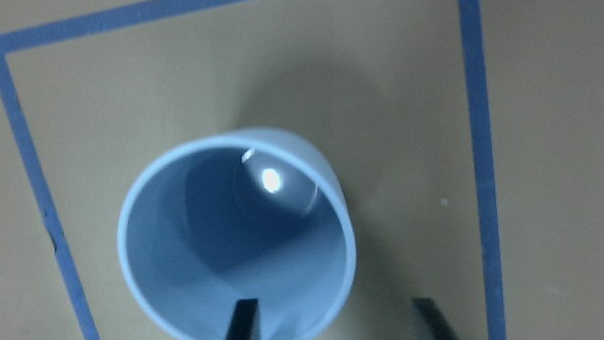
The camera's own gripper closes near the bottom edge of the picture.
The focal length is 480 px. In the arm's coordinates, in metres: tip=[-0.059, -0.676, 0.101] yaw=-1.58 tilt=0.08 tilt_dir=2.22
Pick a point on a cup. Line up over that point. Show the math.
Cup: pixel (236, 216)
Where the gripper would land: (336, 324)
Gap right in the image ≈ -0.053 m
Gap up in the image ≈ 0.013 m
Image right, in the arm's axes = (cos(yaw), sin(yaw)) = (cos(-1.58), sin(-1.58)) = (-0.009, -1.000)
Image up, in the arm's axes = (-sin(yaw), cos(yaw)) = (1.000, -0.009)
Move = gap right × image right + gap up × image up = -0.053 × (-0.009, -1.000) + 0.013 × (1.000, -0.009) = (0.013, 0.053) m
Goal = tip + move = (-0.059, -0.676) + (0.013, 0.053) = (-0.046, -0.623) m
Distance to move = √(0.013² + 0.053²) = 0.055 m
Already lined up (within 0.02 m)? 0.055 ≥ 0.02, so no
